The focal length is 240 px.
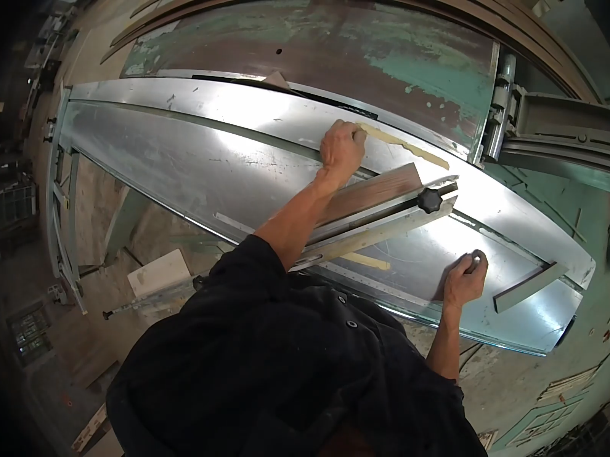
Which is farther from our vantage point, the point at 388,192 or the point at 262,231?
the point at 388,192

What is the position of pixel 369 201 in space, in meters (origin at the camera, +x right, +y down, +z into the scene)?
(0.134, -0.058, 0.480)

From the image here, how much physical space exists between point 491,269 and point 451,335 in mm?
213

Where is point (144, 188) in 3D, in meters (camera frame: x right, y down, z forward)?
(-0.542, -0.130, 0.647)

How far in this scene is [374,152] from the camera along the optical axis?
47.1 cm

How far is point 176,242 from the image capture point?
1768 millimetres

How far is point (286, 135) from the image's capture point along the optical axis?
51.6cm

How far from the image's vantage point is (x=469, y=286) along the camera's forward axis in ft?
1.35

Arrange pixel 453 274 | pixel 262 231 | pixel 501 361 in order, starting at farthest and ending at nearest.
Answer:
pixel 501 361
pixel 453 274
pixel 262 231

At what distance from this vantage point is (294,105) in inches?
19.40

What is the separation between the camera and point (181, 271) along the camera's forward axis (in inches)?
26.10

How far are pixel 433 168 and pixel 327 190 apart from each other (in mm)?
244

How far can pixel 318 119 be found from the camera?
1.592 feet

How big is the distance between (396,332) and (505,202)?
414 millimetres

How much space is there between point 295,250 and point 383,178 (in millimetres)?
246

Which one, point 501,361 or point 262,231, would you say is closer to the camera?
point 262,231

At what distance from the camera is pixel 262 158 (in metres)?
0.54

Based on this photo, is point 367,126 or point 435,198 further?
point 367,126

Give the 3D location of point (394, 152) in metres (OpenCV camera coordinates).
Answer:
(0.190, -0.165, 0.460)

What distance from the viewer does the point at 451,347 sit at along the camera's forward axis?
0.38m

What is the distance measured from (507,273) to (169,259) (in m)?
1.01

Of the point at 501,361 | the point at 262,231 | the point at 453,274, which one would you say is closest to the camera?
the point at 262,231

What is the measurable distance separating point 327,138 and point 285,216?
17.2 centimetres
